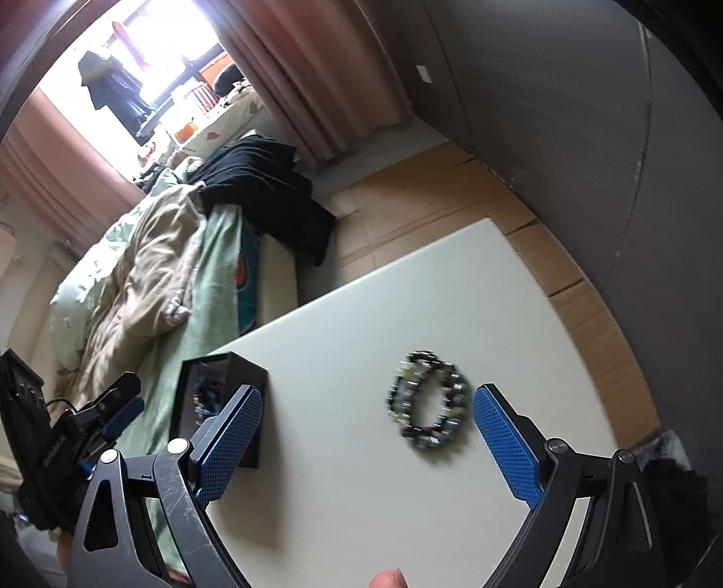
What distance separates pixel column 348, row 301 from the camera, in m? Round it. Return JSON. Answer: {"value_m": 0.30}
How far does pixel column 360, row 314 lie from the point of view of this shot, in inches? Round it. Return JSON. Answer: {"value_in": 11}
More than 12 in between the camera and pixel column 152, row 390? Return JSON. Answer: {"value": true}
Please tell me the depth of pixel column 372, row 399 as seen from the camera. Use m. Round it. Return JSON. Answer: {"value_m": 0.24}
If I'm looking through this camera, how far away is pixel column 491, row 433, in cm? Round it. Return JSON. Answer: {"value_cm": 9}
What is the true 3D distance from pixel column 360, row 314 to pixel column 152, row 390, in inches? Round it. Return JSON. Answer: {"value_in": 18}
